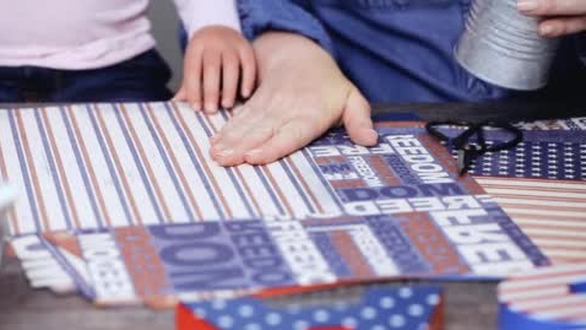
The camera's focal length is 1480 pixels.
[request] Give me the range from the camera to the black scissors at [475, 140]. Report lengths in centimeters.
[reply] Depth: 135.0 centimeters.
